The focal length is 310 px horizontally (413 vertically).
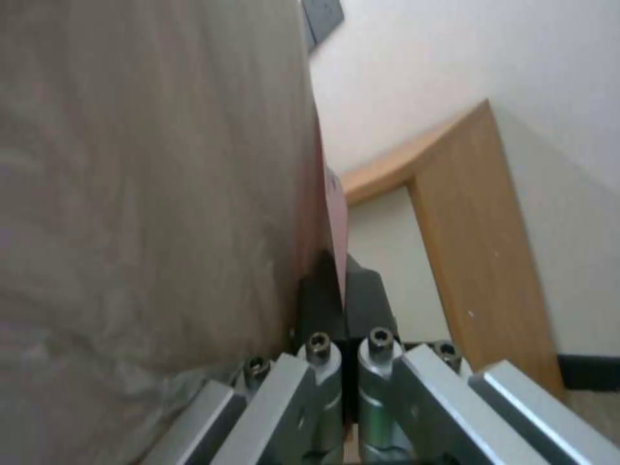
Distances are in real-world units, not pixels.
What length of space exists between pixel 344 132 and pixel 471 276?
1.521 ft

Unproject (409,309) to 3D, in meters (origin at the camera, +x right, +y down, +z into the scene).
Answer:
(0.121, 0.068, 0.383)

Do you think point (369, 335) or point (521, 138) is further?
point (521, 138)

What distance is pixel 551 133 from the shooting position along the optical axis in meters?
0.508

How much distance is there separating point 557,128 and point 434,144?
0.948ft

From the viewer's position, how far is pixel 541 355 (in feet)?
1.729

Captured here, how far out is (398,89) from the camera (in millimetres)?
653

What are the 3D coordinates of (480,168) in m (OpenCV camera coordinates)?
(0.251, -0.074, 0.462)

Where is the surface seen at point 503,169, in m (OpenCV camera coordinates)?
(0.329, -0.083, 0.533)

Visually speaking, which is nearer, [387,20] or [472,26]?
[472,26]

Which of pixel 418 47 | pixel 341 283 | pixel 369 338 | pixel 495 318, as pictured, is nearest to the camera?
pixel 369 338

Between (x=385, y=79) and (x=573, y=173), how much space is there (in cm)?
35.7

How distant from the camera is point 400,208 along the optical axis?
13.77 inches

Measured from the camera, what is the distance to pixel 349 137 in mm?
765

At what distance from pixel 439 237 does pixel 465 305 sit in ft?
0.239

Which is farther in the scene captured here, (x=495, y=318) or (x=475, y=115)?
(x=475, y=115)

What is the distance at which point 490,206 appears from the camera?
0.465 metres

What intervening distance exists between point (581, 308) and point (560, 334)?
0.057 meters

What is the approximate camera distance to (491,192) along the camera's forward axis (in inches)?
18.84

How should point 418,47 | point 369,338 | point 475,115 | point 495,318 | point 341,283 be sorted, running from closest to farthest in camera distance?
1. point 369,338
2. point 341,283
3. point 495,318
4. point 475,115
5. point 418,47

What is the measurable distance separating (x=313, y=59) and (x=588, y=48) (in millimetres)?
516

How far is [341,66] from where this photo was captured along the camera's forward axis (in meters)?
0.722

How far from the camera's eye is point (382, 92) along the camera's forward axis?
0.675 metres
